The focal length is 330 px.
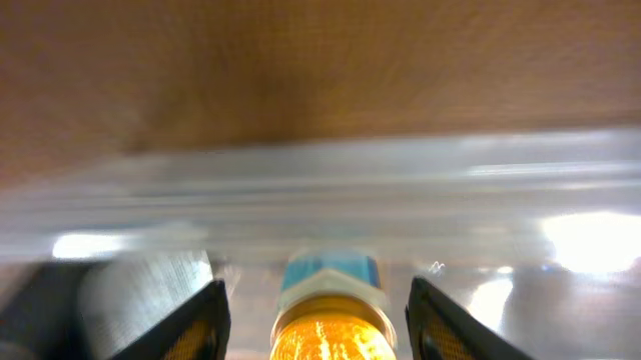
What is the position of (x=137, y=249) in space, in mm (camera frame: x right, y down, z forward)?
(-93, 34, 162)

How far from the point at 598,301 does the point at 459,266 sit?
65 mm

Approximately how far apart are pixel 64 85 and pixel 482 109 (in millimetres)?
179

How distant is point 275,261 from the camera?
6.16 inches

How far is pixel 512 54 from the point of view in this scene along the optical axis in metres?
0.122

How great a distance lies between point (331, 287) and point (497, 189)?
0.083 meters

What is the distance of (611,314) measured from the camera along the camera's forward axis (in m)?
0.148

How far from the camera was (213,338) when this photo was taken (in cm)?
8.2

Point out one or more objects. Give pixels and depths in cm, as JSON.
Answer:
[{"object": "amber bottle", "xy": [331, 319], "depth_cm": 9.8}, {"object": "blurred container wall", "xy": [421, 190], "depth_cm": 14.0}]

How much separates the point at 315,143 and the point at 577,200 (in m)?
0.112

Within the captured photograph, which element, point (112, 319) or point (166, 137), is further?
point (112, 319)

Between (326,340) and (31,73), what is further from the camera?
(31,73)

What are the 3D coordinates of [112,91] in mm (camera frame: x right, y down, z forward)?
(-91, -39, 141)

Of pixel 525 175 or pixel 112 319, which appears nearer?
pixel 525 175

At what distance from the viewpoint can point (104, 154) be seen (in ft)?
0.492

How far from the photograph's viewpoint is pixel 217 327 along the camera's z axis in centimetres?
8.4

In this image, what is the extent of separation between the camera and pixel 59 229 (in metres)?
0.164

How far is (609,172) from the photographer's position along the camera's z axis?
0.428 ft
